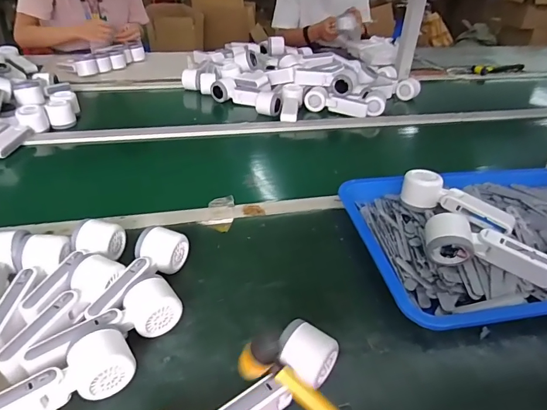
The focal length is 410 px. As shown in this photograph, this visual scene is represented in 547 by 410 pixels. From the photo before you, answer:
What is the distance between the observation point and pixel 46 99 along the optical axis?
0.986m

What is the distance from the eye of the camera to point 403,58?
136.5 cm

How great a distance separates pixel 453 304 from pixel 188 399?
34.3 centimetres

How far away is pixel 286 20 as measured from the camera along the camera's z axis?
1936mm

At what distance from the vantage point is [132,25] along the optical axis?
5.271 ft

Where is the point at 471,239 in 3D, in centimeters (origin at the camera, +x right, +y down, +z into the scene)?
(26.9, 4.7, 55.5)

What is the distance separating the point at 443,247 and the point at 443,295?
0.214 ft

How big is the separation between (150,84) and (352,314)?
3.287ft

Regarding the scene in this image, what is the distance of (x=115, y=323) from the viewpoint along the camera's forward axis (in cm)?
45.8

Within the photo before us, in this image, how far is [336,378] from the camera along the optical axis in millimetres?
460

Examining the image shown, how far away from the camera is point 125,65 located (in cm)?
140.7

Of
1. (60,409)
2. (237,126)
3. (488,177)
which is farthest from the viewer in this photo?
(237,126)

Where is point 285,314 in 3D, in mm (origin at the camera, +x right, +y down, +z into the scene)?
(15, 141, 524)

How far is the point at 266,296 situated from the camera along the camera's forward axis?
0.553m

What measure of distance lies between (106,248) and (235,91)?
711 mm

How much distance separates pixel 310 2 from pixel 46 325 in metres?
1.812

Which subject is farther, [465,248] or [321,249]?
[321,249]

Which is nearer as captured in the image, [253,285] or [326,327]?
[326,327]

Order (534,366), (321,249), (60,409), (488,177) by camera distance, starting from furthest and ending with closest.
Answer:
(488,177)
(321,249)
(534,366)
(60,409)

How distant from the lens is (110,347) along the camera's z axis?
42.4 centimetres

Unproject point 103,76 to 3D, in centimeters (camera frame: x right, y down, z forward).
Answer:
(-55.7, -42.1, 133.8)

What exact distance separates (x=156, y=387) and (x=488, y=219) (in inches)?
19.62

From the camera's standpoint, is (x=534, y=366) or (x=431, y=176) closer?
(x=534, y=366)
